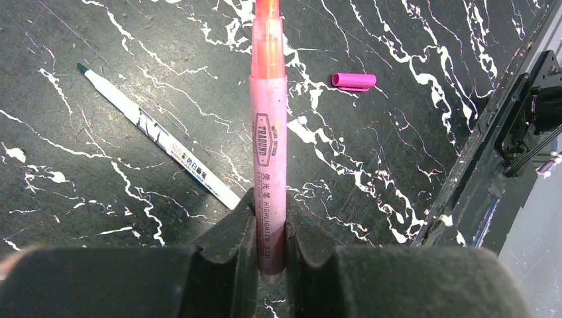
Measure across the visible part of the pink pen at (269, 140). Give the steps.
True size ≈ 1.0 cm
Edges: (253, 140), (286, 140)
Size in the image = 286 - 253 = 33 px
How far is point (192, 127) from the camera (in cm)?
19.5
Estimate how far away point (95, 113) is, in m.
0.168
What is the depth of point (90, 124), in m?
0.168
